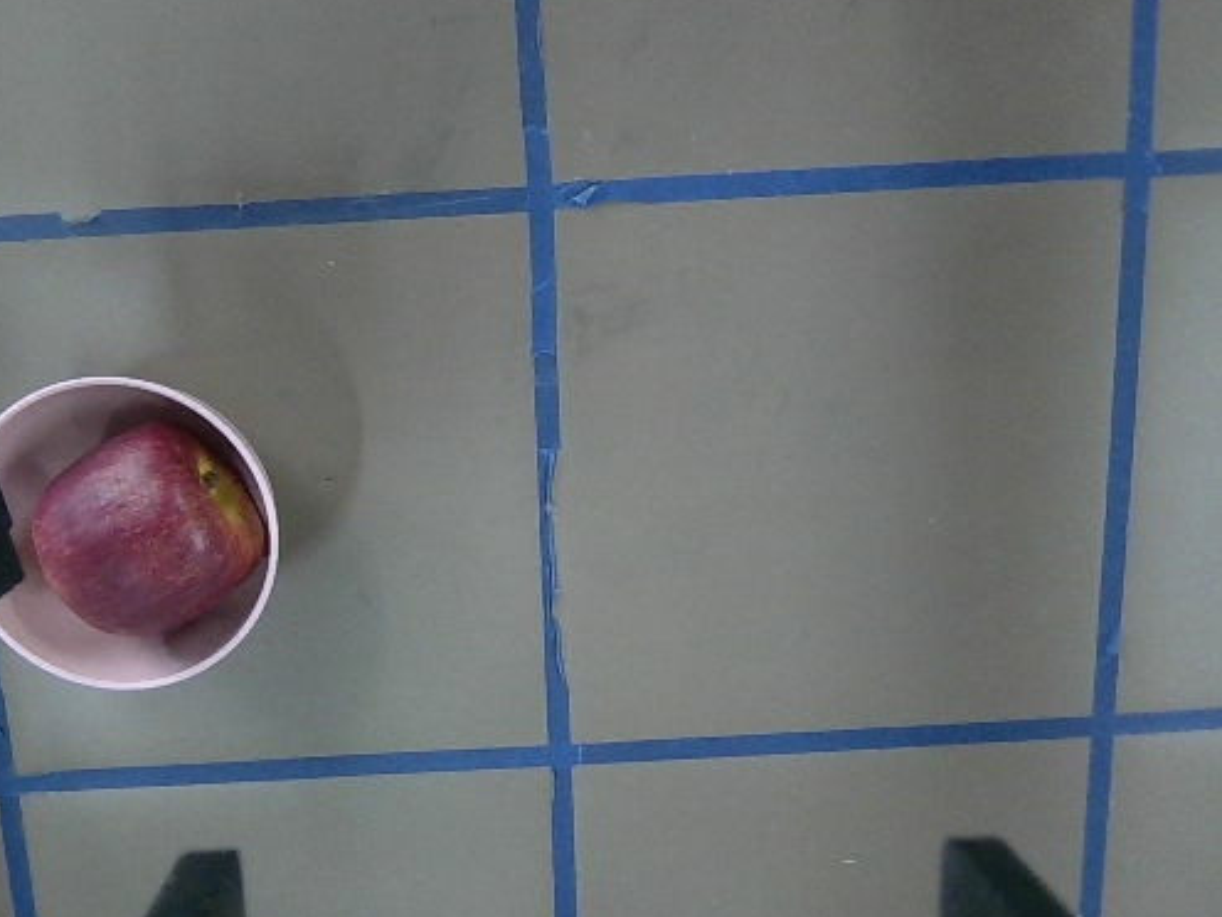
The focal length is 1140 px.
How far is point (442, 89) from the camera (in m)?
0.440
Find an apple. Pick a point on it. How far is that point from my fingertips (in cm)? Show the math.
Where the fingertips would meet: at (585, 872), depth: about 16.0 cm
Apple: at (146, 528), depth: about 41.6 cm
Forward = object depth - fingertip depth = 41.6 - 16.0 = 25.6 cm
Right of the fingertips: about -14.0 cm
Down from the fingertips: about -3.3 cm
Distance = sqrt(forward^2 + right^2 + down^2) = sqrt(25.6^2 + (-14.0)^2 + (-3.3)^2) = 29.4 cm
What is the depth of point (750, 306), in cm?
45.7
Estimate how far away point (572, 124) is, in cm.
44.3
